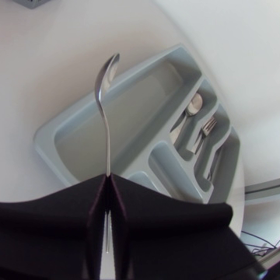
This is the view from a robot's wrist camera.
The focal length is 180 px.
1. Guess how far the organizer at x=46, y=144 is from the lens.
roughly 0.138 metres
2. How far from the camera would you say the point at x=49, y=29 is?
roughly 0.202 metres
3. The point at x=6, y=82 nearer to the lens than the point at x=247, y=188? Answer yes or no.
yes
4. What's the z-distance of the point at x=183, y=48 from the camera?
roughly 0.337 metres
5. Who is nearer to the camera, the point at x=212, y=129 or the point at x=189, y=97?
the point at x=189, y=97
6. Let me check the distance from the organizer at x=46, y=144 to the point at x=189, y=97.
roughly 0.229 metres
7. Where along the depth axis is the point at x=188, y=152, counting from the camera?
roughly 0.261 metres
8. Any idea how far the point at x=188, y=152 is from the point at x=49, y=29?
roughly 0.282 metres
